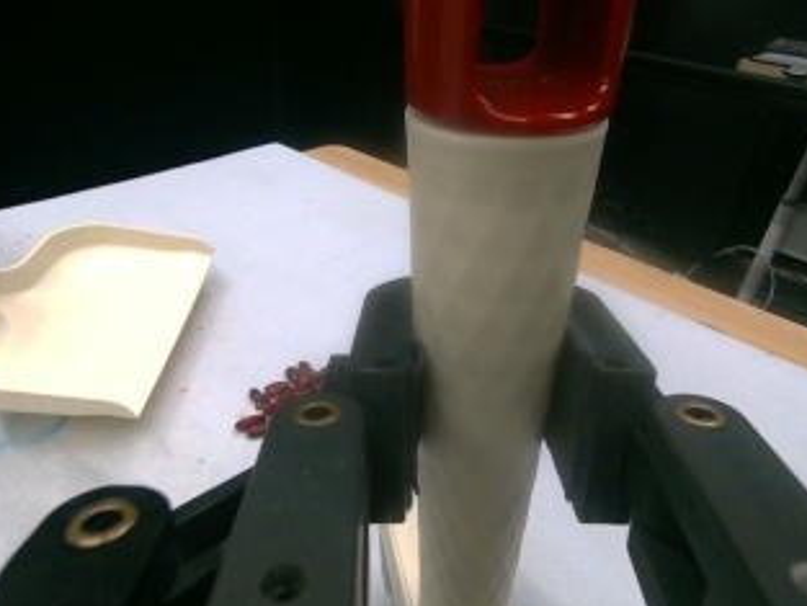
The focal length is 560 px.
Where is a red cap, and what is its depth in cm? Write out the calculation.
Position in the image: (540, 96)
Endpoints: (408, 67), (620, 67)
Apparent size = 620 − 408 = 212 px
Real size ≈ 2.5 cm
Distance = focal length × real size / apparent size = 560 × 2.5 / 212 = 6.6 cm
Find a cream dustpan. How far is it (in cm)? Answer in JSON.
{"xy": [55, 346], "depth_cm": 32.6}
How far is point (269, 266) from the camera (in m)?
0.47
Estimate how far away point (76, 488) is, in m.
0.28
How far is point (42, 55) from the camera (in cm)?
101.3
